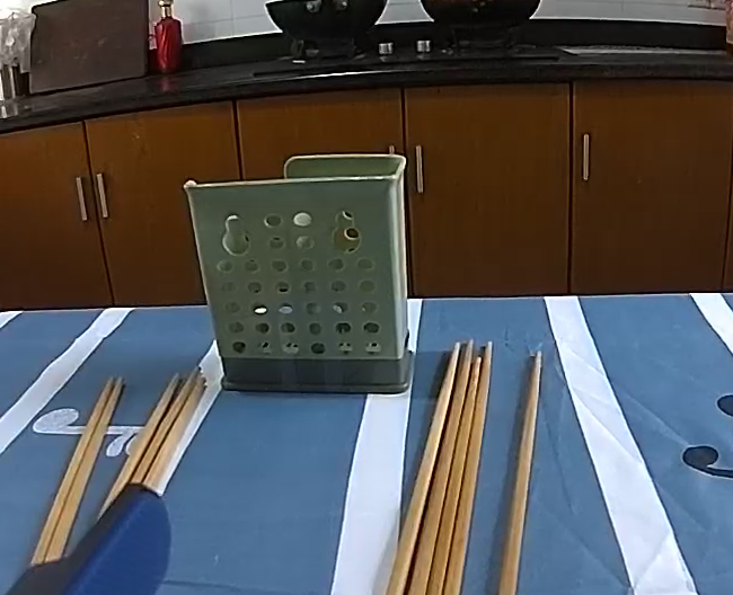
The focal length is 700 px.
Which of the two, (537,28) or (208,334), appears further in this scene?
(537,28)

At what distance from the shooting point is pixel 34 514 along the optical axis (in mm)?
343

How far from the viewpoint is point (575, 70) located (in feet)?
4.70

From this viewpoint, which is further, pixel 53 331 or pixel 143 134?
pixel 143 134

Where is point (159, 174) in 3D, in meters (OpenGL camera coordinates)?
(-0.489, 0.285, -1.559)

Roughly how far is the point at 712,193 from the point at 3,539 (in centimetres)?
162.0

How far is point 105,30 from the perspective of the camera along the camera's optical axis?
1.92 meters

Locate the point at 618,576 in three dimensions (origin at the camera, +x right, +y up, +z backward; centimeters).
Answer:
(10.8, -12.4, -27.3)

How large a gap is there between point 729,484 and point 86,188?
1.57 meters

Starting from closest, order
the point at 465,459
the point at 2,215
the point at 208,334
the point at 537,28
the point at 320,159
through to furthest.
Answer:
the point at 465,459 < the point at 320,159 < the point at 208,334 < the point at 2,215 < the point at 537,28

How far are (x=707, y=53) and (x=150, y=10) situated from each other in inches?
66.13

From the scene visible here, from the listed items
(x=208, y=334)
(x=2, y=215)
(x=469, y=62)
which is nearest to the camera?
(x=208, y=334)

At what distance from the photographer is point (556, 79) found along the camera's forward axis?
4.736 ft

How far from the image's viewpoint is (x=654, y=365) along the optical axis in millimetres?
451

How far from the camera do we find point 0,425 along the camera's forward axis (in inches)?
17.12

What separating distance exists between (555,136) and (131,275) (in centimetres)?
106.9

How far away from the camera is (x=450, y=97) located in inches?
57.95

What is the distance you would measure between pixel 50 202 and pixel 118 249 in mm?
219

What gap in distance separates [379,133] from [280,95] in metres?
0.24

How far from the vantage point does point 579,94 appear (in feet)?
4.76

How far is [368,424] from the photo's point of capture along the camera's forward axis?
16.37 inches

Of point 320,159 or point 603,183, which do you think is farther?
point 603,183

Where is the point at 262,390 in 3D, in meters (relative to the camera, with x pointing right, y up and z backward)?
(-0.071, -0.062, -0.462)
